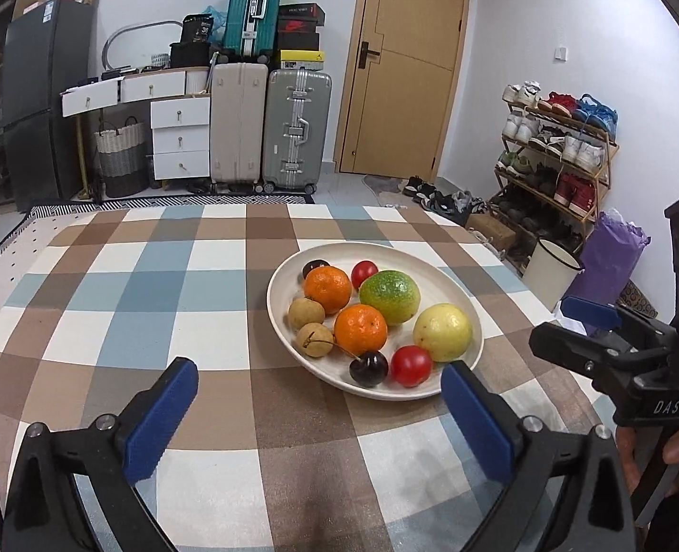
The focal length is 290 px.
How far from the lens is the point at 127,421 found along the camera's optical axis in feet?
0.19

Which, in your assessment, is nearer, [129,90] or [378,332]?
[378,332]

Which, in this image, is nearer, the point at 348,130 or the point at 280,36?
the point at 280,36

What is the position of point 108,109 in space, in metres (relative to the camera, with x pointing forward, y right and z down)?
(1.475, -1.797, -1.331)

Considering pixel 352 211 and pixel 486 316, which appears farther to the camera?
pixel 352 211

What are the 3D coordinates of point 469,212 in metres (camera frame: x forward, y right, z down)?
(2.109, 1.026, -0.497)

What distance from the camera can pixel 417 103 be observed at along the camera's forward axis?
2.34m

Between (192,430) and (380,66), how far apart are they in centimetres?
275.3

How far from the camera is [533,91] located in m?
1.33

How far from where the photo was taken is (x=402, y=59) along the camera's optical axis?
2.05 metres

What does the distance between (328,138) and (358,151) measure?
31.8 cm

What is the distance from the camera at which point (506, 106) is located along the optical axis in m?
1.85

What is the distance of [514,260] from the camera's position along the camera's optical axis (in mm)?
1717

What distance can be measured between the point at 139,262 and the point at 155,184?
79.66 inches

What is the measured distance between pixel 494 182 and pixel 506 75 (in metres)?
0.99

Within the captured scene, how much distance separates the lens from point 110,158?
5.001ft

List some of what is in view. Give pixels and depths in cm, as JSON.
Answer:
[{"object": "checked brown-blue-white tablecloth", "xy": [137, 286], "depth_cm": 30.8}, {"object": "glossy dark cherry", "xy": [368, 367], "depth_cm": 24.3}, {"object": "round cream plate", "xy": [440, 291], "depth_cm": 38.1}]

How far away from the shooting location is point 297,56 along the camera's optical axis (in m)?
1.53
